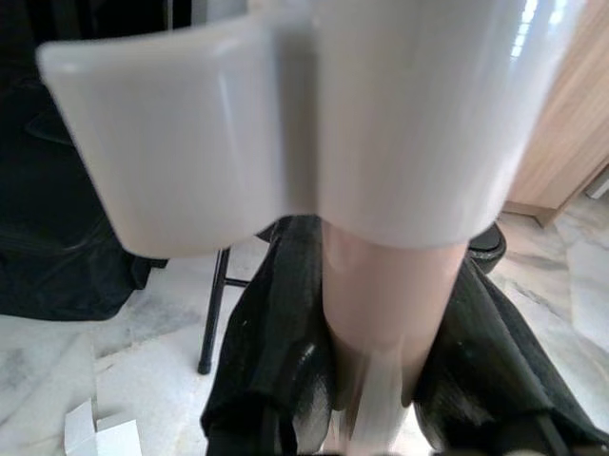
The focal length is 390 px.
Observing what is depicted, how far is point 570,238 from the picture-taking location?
1161 mm

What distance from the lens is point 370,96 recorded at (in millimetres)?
51

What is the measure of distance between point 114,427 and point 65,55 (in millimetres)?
716

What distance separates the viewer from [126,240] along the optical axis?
0.067m

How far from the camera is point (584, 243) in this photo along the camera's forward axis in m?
1.164

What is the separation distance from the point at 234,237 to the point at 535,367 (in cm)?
5.3

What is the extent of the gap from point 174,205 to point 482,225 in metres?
0.050

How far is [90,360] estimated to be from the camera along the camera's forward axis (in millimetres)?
672

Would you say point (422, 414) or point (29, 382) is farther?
point (29, 382)

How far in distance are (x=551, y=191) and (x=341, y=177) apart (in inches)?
45.74

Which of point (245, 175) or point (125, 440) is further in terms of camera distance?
point (125, 440)

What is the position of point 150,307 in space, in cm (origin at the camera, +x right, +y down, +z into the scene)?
(-31.6, 16.7, 76.5)

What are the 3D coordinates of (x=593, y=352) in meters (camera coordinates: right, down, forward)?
(0.709, 0.321, 0.960)

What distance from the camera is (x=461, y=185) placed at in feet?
0.184

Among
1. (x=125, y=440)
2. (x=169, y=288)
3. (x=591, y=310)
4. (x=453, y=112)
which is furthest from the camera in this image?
(x=591, y=310)

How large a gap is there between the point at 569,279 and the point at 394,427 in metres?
1.316

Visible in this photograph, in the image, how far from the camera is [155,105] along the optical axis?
5.2 centimetres

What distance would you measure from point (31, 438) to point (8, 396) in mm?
84

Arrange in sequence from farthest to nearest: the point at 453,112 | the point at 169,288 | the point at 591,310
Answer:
the point at 591,310 → the point at 169,288 → the point at 453,112

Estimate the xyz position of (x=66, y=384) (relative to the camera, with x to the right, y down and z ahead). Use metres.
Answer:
(-0.406, 0.268, 0.637)

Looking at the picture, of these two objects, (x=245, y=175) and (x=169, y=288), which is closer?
(x=245, y=175)

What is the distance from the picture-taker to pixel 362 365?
0.198 ft

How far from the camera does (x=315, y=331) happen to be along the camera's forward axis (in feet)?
0.189
